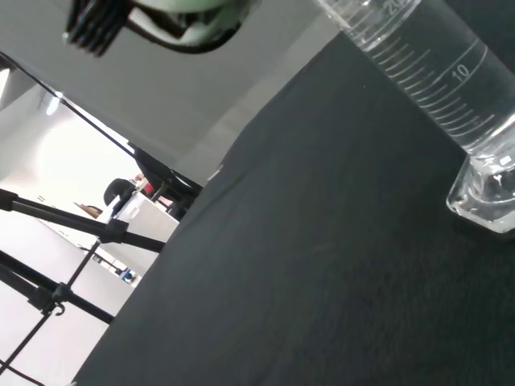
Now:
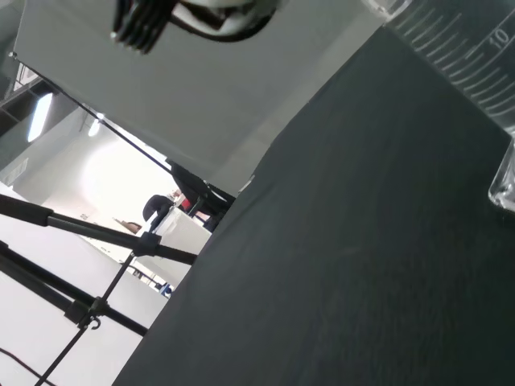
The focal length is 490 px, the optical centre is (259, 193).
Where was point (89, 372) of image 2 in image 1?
[49, 357]
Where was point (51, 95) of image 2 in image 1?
[8, 70]
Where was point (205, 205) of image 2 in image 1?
[169, 190]
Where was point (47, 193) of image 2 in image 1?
[3, 173]
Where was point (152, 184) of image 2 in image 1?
[113, 167]
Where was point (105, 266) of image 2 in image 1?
[65, 251]
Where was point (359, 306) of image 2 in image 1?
[329, 299]
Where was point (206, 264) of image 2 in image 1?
[175, 253]
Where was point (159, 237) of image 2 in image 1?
[126, 224]
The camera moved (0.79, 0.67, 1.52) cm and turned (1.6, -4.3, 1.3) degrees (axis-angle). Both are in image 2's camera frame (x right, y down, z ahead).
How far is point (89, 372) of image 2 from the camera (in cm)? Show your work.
In image 1: (49, 357)
Lens distortion: small
With the camera's turn undone = (49, 357) rotated by (-1.6, 4.3, -1.3) degrees = (93, 372)
Parallax in x = 93 - 89 = 4 px, too small to triangulate
Depth ≈ 174.9 cm
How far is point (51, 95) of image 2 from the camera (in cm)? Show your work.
In image 1: (8, 70)
Lens distortion: small
With the camera's turn undone = (8, 70) rotated by (-1.6, 4.3, -1.3) degrees = (52, 93)
Parallax in y = 93 - 95 = -2 px, too small to triangulate
Depth ≈ 735.5 cm
